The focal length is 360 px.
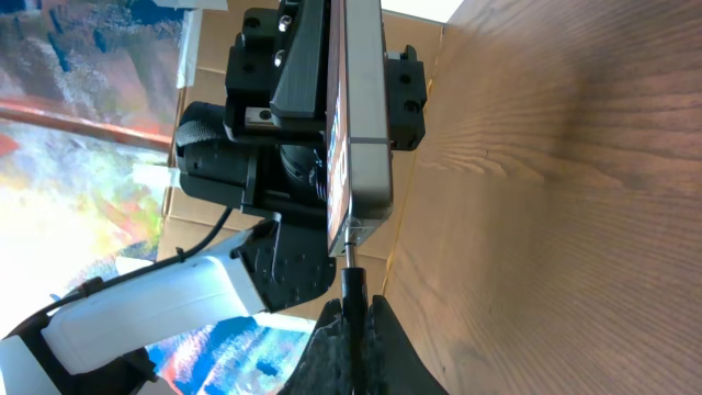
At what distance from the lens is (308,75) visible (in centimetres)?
14.2

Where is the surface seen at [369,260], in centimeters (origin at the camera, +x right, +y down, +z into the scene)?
(5.4, 16.6, 90.7)

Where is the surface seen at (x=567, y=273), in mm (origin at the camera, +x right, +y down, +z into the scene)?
(160, 57, 257)

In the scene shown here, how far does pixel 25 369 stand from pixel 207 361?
0.768 m

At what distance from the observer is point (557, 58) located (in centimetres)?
33.1

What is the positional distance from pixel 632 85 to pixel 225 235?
0.832 metres

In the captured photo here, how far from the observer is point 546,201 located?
30.1 cm

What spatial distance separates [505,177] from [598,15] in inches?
6.53

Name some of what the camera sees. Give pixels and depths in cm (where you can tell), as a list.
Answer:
- phone [368,143]
- charger [348,280]: 9.4 cm

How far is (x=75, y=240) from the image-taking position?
90.5cm

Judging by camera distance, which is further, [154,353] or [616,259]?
[154,353]

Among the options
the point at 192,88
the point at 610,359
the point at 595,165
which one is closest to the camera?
the point at 610,359

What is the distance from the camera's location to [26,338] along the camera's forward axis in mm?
264

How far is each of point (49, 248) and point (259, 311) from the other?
0.955 metres

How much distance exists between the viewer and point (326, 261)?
0.247 m

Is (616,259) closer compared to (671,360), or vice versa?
(671,360)

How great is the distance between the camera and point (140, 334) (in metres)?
0.273

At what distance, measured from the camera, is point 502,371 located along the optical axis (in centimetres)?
31.4
